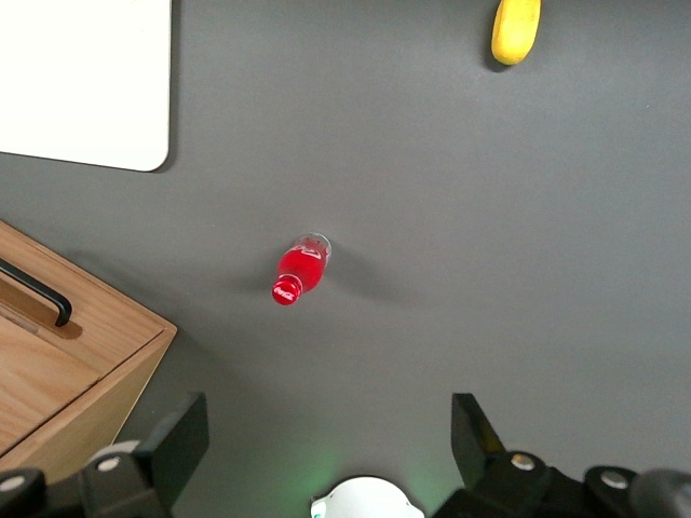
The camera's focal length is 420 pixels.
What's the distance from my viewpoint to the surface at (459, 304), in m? 0.616 meters
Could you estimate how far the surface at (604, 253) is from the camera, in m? 0.589 meters
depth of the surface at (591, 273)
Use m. 0.598 meters
